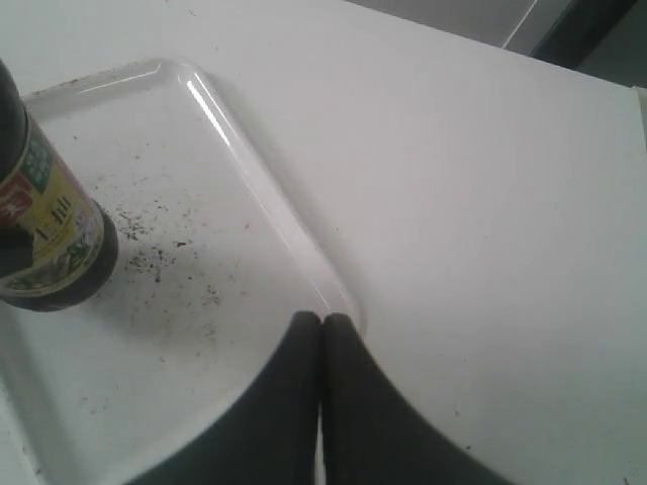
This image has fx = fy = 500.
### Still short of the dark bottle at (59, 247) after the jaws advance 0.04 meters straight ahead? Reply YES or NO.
YES

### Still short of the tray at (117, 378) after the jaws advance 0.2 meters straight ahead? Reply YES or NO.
NO

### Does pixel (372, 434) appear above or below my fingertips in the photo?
below

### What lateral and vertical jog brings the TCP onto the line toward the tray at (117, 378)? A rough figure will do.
0.11 meters left; 0.11 meters down

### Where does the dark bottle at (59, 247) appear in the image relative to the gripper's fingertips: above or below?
above

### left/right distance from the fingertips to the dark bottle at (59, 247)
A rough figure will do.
0.11 meters left

